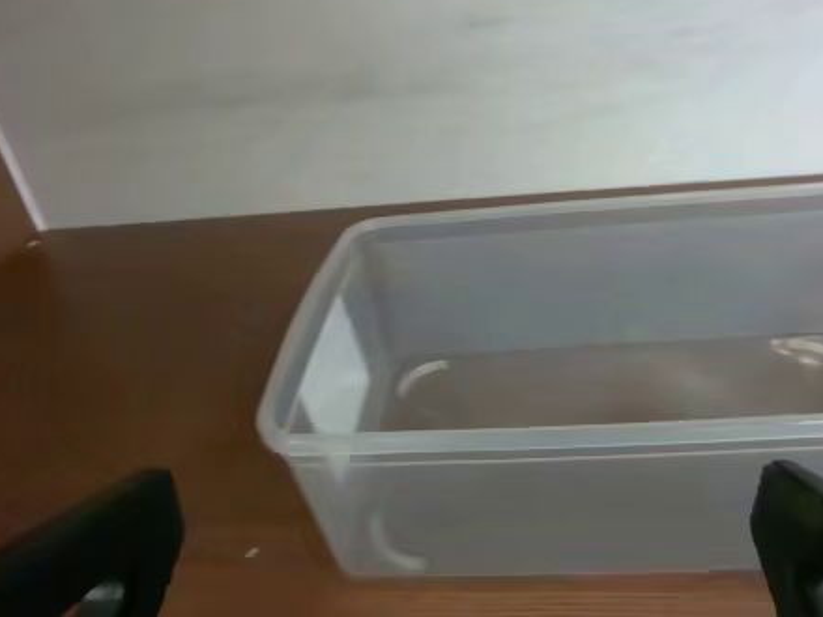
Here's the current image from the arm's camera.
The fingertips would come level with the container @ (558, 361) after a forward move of 261 mm.
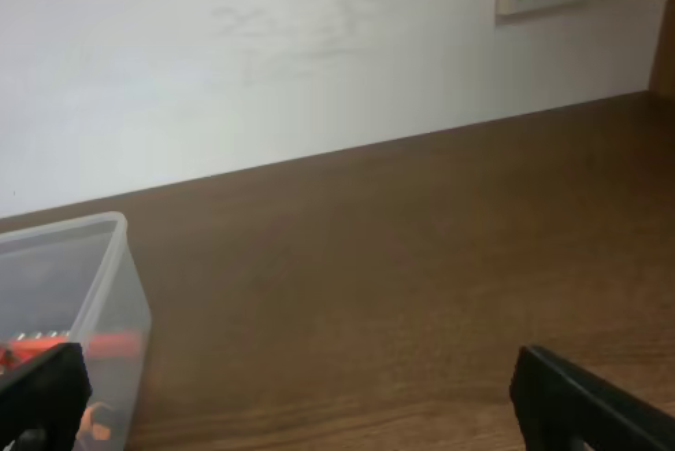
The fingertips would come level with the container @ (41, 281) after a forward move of 222 mm.
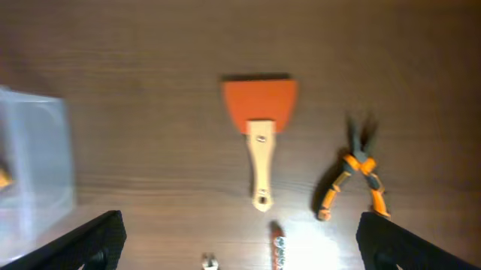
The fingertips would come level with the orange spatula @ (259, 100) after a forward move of 246 mm.
